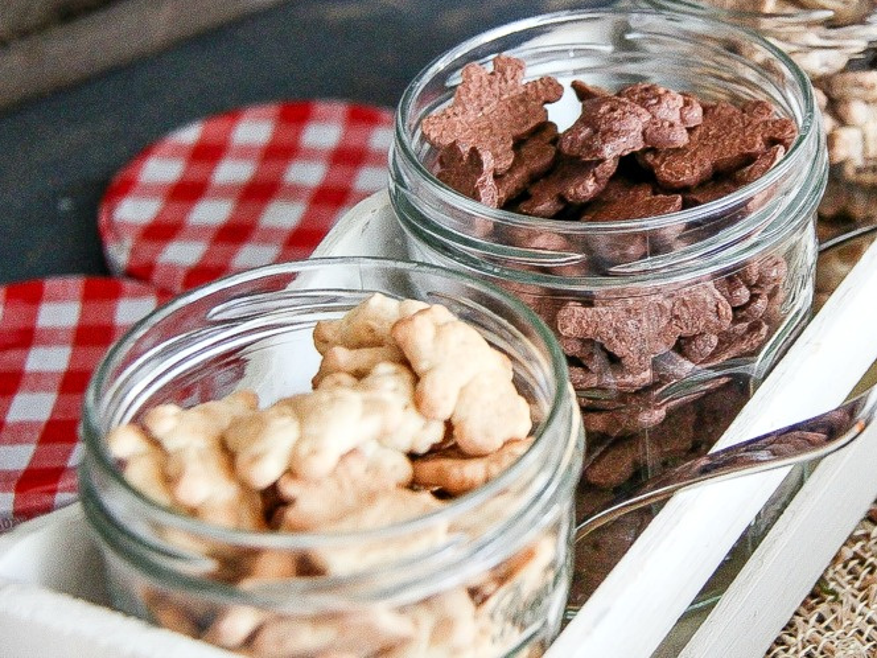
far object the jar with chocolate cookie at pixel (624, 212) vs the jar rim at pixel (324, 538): jar with chocolate cookie
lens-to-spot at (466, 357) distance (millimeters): 481
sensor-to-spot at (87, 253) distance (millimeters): 792
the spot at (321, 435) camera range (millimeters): 461
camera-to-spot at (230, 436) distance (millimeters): 473
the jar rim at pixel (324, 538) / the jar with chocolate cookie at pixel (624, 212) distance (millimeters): 134
